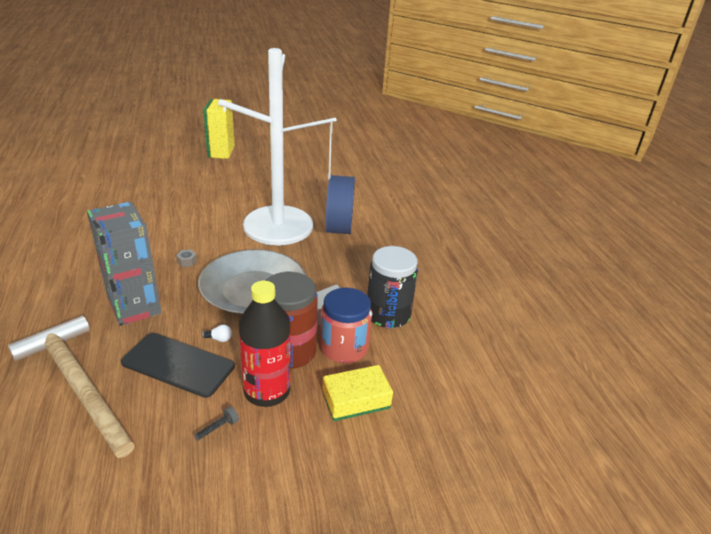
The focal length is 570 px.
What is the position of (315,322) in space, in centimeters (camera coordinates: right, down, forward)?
(-6.0, 8.4, 86.8)

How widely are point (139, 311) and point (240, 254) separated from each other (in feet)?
0.735

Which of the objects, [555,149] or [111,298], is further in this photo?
[555,149]

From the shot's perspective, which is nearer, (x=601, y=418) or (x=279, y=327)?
(x=279, y=327)

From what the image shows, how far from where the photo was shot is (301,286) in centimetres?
84.5

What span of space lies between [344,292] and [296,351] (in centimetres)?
11.7

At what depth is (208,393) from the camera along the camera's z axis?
82.8cm

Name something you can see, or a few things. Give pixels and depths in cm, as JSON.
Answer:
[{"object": "bolt", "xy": [227, 417], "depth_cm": 78.5}, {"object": "box", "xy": [125, 262], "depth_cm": 88.7}, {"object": "bottle", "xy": [265, 348], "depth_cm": 75.9}, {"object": "sponge", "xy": [219, 130], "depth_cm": 104.6}]

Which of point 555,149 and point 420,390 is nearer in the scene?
point 420,390

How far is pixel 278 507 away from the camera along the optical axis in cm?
69.9

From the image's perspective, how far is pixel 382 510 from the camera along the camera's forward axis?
2.311 ft

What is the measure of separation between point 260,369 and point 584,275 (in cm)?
70.1

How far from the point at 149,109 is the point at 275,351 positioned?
1.225 meters

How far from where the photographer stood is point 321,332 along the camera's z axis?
899 mm

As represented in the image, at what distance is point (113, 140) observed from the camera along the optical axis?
152.9 cm

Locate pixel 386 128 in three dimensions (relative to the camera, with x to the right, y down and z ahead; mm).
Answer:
(91, -412, 1713)

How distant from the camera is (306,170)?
145.3cm

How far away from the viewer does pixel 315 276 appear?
1.088 metres
